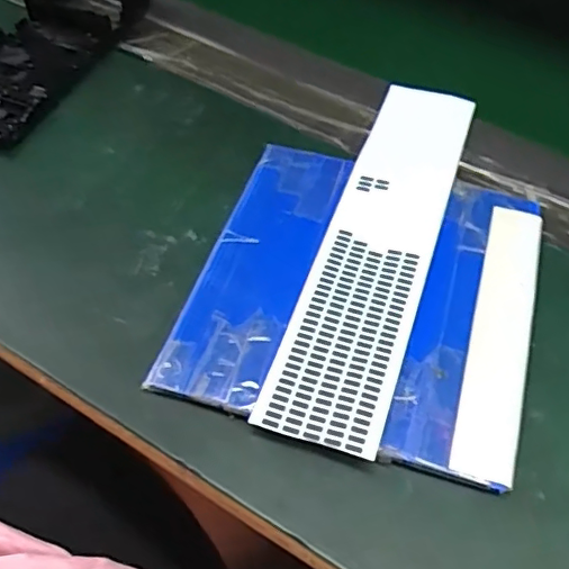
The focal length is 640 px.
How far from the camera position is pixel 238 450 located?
326 millimetres

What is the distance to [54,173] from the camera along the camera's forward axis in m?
0.437

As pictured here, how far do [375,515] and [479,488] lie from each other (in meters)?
0.053

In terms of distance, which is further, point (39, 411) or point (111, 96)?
point (39, 411)

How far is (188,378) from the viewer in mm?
343

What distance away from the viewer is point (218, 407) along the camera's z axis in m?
0.334

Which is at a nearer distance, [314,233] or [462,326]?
[462,326]

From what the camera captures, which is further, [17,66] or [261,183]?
[17,66]

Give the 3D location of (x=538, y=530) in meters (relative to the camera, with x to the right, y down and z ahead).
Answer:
(0.123, 0.119, 0.303)

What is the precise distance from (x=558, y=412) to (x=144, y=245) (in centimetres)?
26.0

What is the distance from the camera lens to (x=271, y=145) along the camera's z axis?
456mm

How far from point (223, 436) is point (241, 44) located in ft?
1.137

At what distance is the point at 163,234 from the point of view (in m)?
0.411

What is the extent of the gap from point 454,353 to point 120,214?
22.8 cm

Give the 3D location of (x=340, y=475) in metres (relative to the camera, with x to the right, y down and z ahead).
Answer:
(0.028, 0.097, 0.319)

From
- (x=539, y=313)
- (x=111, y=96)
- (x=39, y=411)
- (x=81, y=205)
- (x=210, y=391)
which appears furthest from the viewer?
(x=39, y=411)

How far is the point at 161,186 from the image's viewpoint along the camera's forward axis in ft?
1.438

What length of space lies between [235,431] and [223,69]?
1.001 feet

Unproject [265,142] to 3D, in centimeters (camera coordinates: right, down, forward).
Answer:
(-1.3, -10.0, 46.0)

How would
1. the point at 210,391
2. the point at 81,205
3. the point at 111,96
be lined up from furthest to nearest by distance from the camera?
the point at 111,96, the point at 81,205, the point at 210,391

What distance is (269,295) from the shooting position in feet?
1.236

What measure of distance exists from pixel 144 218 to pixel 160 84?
14.0cm

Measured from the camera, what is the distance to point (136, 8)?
552 mm
